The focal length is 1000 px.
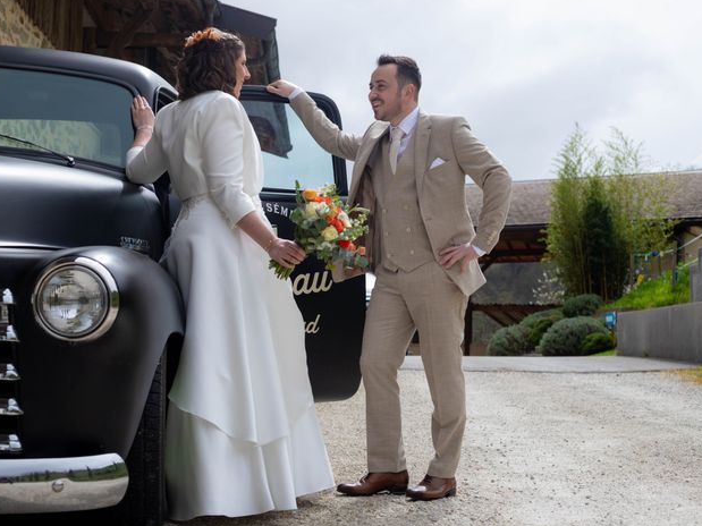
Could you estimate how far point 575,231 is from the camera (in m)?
23.8

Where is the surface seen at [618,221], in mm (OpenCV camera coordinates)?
(6415, -992, 23952)

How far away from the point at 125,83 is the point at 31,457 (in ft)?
5.87

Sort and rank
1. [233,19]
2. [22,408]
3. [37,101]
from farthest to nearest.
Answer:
[233,19]
[37,101]
[22,408]

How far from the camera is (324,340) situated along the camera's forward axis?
4.38 meters

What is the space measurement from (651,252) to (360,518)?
21.5 metres

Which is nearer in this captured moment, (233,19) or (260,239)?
(260,239)

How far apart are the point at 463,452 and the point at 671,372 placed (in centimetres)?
692

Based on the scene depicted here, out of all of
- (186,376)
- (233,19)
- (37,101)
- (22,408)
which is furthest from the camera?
(233,19)

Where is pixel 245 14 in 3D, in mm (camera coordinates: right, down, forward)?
(-1158, -2734, 10983)

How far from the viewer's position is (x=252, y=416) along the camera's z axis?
132 inches

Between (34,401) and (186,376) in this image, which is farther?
(186,376)

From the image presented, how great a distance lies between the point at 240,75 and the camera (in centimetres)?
372

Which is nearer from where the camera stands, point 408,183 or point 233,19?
point 408,183

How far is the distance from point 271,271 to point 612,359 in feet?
39.5

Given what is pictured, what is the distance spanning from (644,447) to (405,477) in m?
2.16

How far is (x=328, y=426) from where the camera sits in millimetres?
6505

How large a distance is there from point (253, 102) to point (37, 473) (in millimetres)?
2389

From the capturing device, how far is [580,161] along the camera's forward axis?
25.2 m

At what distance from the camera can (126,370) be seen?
9.12 ft

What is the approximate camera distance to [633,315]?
56.7ft

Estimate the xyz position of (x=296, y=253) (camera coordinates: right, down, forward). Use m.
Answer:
(-0.19, -0.03, 3.45)

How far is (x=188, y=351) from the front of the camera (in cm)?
330
